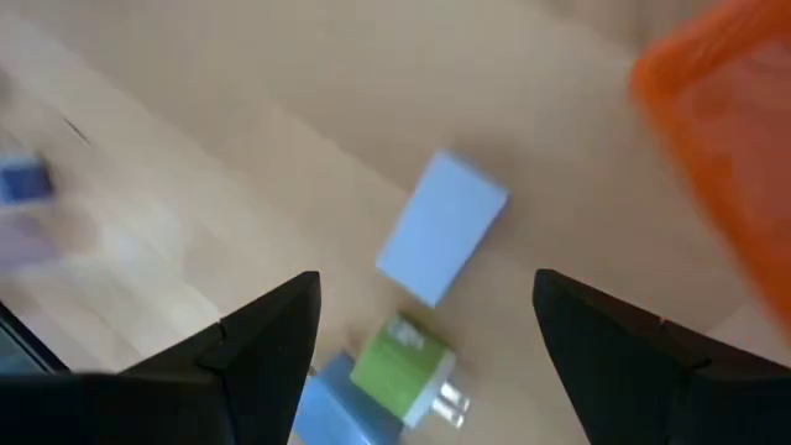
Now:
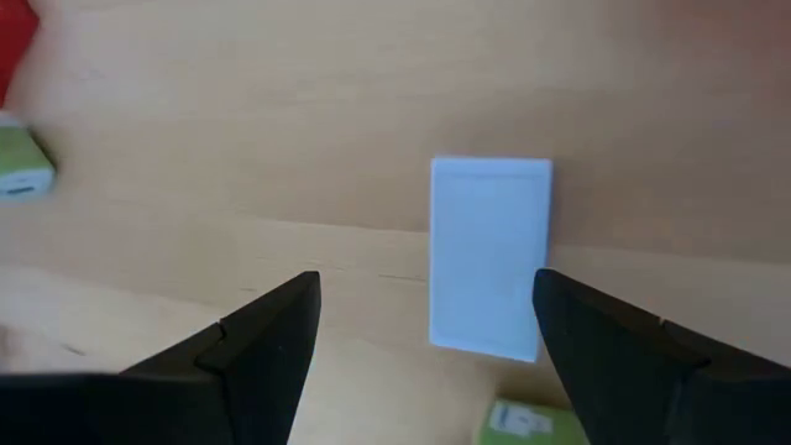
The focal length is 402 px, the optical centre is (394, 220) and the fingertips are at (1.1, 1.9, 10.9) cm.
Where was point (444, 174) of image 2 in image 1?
[439, 169]
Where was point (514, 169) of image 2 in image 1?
[482, 190]
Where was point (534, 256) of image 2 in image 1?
[466, 249]
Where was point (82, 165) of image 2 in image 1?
out of view
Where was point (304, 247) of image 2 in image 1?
[318, 160]
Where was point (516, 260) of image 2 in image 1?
[454, 245]
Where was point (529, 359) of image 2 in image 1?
[431, 302]
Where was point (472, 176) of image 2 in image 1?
[456, 179]
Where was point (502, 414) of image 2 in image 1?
[396, 325]
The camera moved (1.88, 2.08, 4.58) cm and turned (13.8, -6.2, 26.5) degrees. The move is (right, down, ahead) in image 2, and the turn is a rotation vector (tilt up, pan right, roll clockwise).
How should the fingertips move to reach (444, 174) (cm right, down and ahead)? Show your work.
Same point in image 1: (439, 169)
Lens distortion: small
With the camera's turn undone = (439, 169) rotated by (-13.8, 6.2, -26.5) degrees = (476, 238)
Shift in y = 238 - 174 = 64 px
Pixels from centre = 238 - 220 = 18 px
Depth = (focal length · move down - pixels from centre · move ahead) / shift = (402 · 2.08 - 18 · 4.58) / 64 = (836.16 - 82.44) / 64 = 753.72 / 64 = 11.8 cm
Right of the camera = (x - centre x) · depth / focal length = (444 - 394) · 11.8 / 402 = 1.5 cm
Down from the camera = (y - centre y) · depth / focal length = (174 - 220) · 11.8 / 402 = -1.4 cm
Offset = (right, down, depth) - fingertips = (1.5, -1.4, 11.8) - (1.1, 1.9, 10.9) = (0.4, -3.3, 0.9) cm
Is that point where the fingertips would close? no
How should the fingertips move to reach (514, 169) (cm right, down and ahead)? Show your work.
Same point in image 1: (482, 190)
Lens distortion: small
With the camera's turn undone = (482, 190) rotated by (-13.8, 6.2, -26.5) degrees = (526, 237)
Shift in y = 237 - 169 = 68 px
Pixels from centre = 237 - 220 = 17 px
Depth = (focal length · move down - pixels from centre · move ahead) / shift = (402 · 2.08 - 17 · 4.58) / 68 = (836.16 - 77.86) / 68 = 758.3 / 68 = 11.2 cm
Right of the camera = (x - centre x) · depth / focal length = (514 - 394) · 11.2 / 402 = 3.3 cm
Down from the camera = (y - centre y) · depth / focal length = (169 - 220) · 11.2 / 402 = -1.4 cm
Offset = (right, down, depth) - fingertips = (3.3, -1.4, 11.2) - (1.1, 1.9, 10.9) = (2.2, -3.3, 0.3) cm
Is that point where the fingertips would close? no
